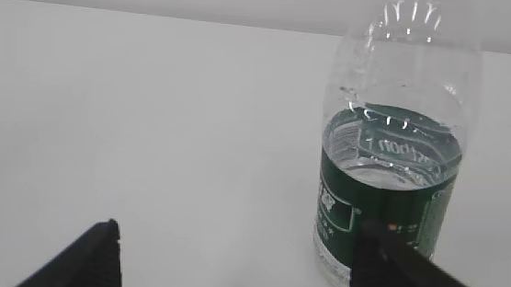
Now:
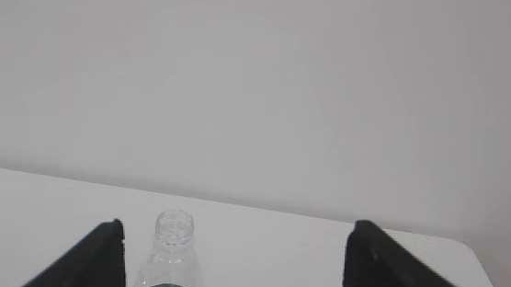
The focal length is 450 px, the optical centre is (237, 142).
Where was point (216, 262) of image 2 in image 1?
[440, 117]
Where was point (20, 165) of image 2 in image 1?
[167, 12]
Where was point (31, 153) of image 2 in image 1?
out of view
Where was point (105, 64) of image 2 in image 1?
out of view
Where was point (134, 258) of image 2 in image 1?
[310, 108]
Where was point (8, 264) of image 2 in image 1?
[147, 107]
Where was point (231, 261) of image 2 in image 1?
[465, 117]
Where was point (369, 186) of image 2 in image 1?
out of view
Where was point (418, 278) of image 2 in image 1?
on the gripper
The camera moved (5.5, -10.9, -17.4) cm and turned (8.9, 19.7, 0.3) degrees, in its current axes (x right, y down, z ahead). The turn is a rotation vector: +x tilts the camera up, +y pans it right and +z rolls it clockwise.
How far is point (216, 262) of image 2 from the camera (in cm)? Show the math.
Match in image 1: (440, 117)
Lens distortion: small
Without the rotation = (440, 117) rotated by (-8.9, -19.7, -0.3) degrees = (273, 186)
Shift in y = 186 - 262 = -76 px
Pixels from centre = 186 - 142 = 44 px
Depth = (focal length * move down - pixels from centre * move ahead) / shift = (450 * (-10.9) - 44 * (-17.4)) / (-76) = (-4905 - (-765.6)) / (-76) = -4139.4 / (-76) = 54.5 cm
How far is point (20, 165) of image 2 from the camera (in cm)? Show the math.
Match in image 1: (167, 12)
Lens distortion: small
Without the rotation = (167, 12) rotated by (-8.9, -19.7, -0.3) degrees = (-3, 75)
Shift in y = 75 - 165 = -90 px
Pixels from centre = 75 - 142 = -67 px
Depth = (focal length * move down - pixels from centre * move ahead) / shift = (450 * (-10.9) - (-67) * (-17.4)) / (-90) = (-4905 - 1165.8) / (-90) = -6070.8 / (-90) = 67.5 cm
